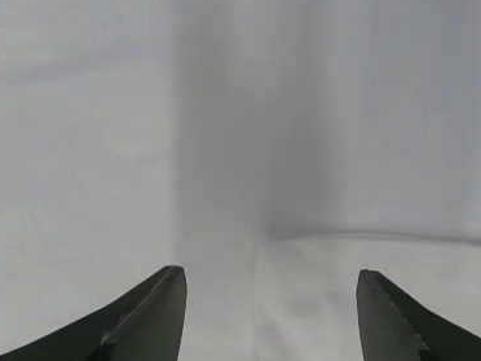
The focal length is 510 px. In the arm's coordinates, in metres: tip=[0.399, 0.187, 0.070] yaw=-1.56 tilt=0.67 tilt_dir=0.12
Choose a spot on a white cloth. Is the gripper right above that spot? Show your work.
White cloth: at (110, 95)
Where the gripper would land: (282, 239)
Error right in the picture ≈ -0.064 m
Error up in the picture ≈ 0.056 m
Picture right, in the arm's axes = (cos(yaw), sin(yaw)) = (cos(-1.56), sin(-1.56)) = (0.011, -1.000)
Picture up, in the arm's axes = (-sin(yaw), cos(yaw)) = (1.000, 0.011)
Move = error right × picture right + error up × picture up = -0.064 × (0.011, -1.000) + 0.056 × (1.000, 0.011) = (0.055, 0.065) m
Goal = tip + move = (0.399, 0.187) + (0.055, 0.065) = (0.454, 0.252) m
Distance to move = √(0.055² + 0.065²) = 0.085 m
Lined up (within 0.02 m)? 0.085 ≥ 0.02, so no
